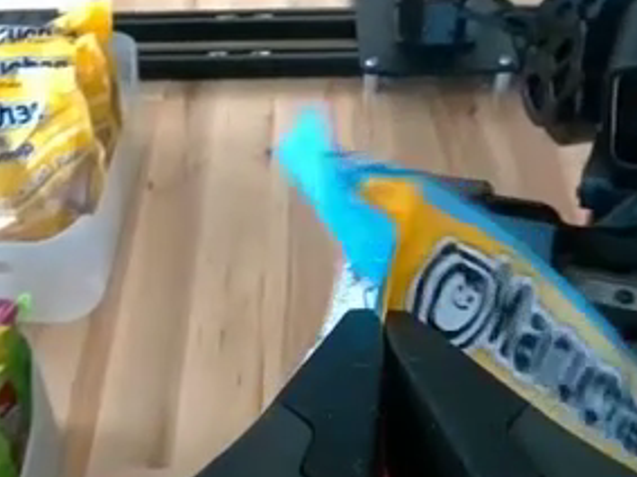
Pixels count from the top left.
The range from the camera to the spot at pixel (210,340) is 44cm.
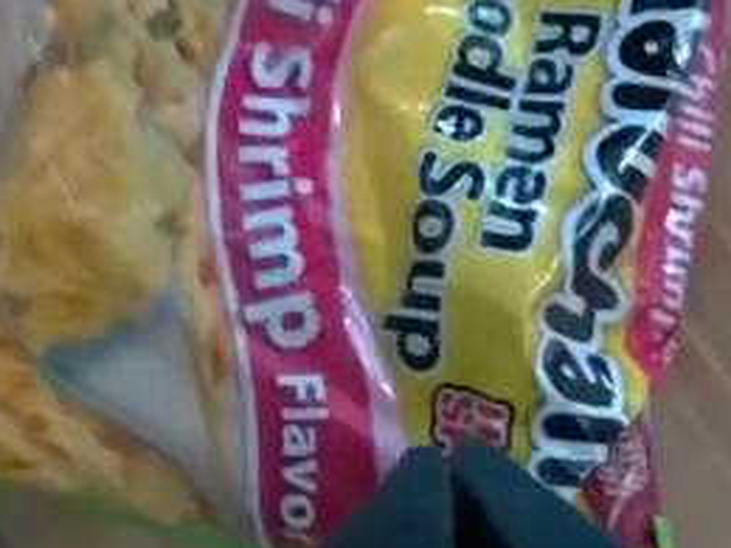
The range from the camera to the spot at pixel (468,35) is 12cm.
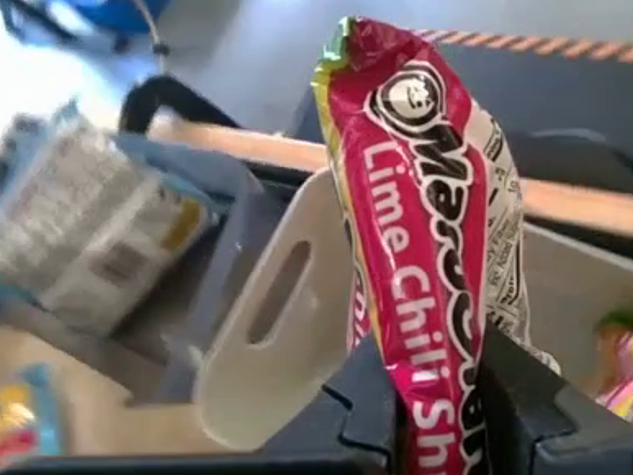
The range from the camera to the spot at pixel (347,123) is 8cm.
